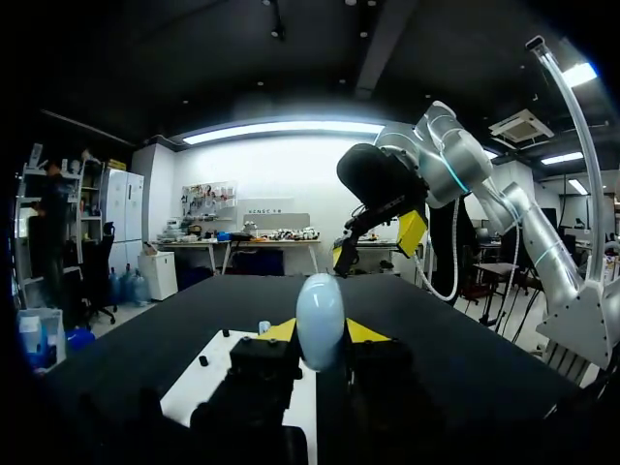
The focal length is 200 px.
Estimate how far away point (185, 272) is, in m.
2.486
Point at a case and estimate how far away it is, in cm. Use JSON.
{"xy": [320, 325], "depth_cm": 9.9}
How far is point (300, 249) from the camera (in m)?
3.115
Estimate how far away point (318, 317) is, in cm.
10.1
